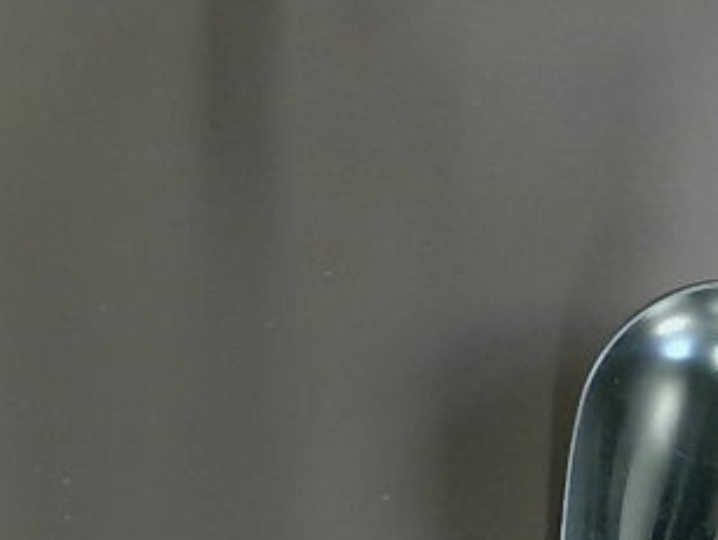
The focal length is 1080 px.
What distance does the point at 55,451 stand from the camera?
0.370 m

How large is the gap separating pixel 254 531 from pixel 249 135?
0.134m

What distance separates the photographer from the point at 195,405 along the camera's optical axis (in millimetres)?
369

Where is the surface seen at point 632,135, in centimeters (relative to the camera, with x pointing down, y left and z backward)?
(-4.7, -9.4, -37.0)

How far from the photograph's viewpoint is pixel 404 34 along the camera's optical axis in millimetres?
378

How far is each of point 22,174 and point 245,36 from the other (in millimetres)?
89

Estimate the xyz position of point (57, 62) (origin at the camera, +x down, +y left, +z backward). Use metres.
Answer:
(-0.071, 0.102, -0.383)

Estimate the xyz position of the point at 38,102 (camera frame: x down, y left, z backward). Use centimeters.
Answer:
(-5.7, 10.8, -38.2)

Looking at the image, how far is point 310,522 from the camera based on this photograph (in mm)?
363

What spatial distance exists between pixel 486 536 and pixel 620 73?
0.541ft

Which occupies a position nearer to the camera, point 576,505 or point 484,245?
point 576,505

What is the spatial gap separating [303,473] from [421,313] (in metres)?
0.066

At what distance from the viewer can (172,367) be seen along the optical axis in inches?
14.58

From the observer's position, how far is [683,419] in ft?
1.101

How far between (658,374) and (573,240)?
0.193ft

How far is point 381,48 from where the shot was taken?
378 millimetres

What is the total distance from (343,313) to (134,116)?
9.8 cm

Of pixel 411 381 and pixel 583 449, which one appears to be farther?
pixel 411 381

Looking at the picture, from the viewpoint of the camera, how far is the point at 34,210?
0.378m

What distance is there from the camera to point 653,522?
1.098 ft

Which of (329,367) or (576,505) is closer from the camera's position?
(576,505)
